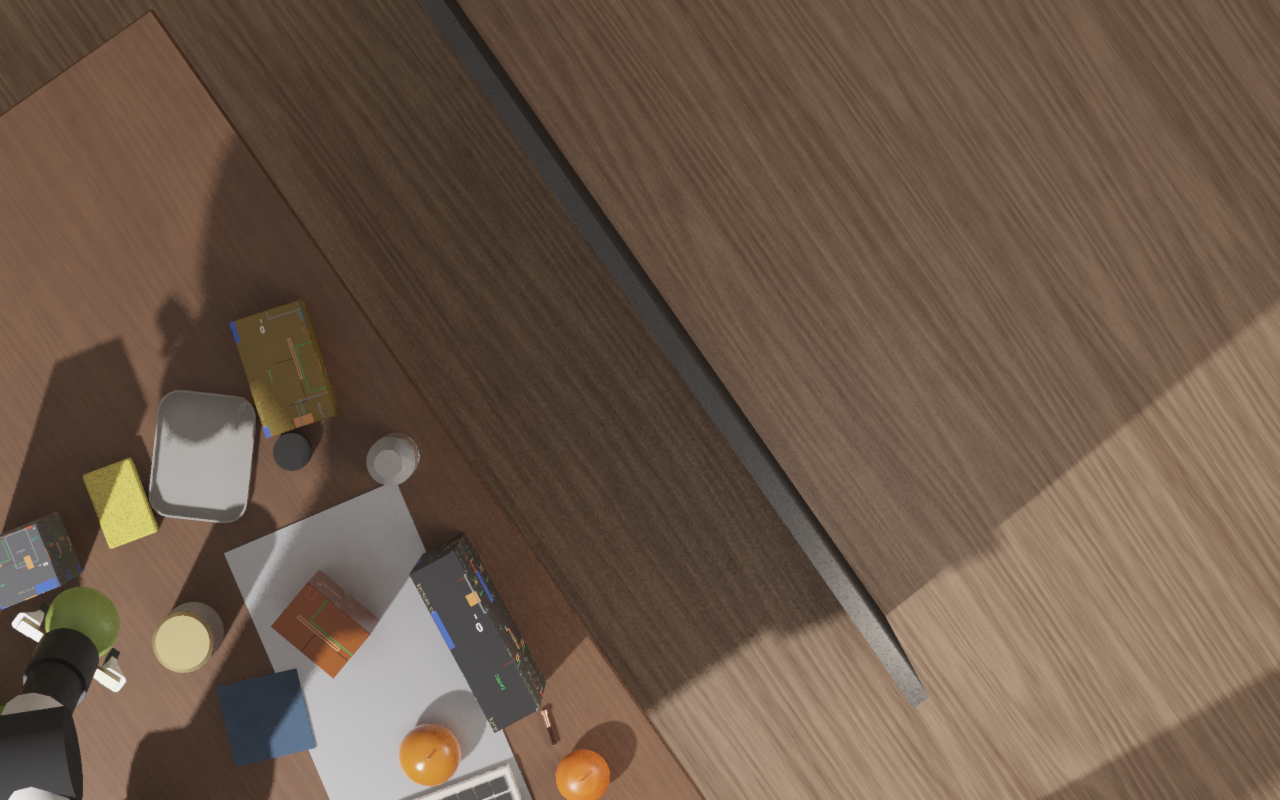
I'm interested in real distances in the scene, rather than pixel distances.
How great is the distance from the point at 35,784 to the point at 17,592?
0.372 meters

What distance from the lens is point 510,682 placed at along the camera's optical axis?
15.150 feet

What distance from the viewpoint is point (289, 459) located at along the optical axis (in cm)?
485.3

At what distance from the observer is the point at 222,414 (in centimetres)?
487.0

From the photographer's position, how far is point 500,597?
487.1 cm

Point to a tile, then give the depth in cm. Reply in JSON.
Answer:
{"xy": [265, 717], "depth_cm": 488.2}

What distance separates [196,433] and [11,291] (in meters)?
0.256

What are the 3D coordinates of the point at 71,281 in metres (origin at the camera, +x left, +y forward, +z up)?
(0.623, 4.867, 0.130)

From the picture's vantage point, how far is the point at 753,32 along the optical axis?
551.0cm

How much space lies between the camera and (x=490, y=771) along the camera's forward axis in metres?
4.875

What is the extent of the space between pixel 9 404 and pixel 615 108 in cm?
99.2

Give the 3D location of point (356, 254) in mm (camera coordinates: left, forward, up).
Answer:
(353, 5525, 181)

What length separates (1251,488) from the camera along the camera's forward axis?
18.153 ft

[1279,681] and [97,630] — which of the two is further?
[1279,681]

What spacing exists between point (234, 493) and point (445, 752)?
36.8cm

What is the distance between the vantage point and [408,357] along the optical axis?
553.0 cm

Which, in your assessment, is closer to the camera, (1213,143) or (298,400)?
(298,400)

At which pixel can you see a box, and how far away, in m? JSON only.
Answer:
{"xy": [35, 559], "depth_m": 4.700}
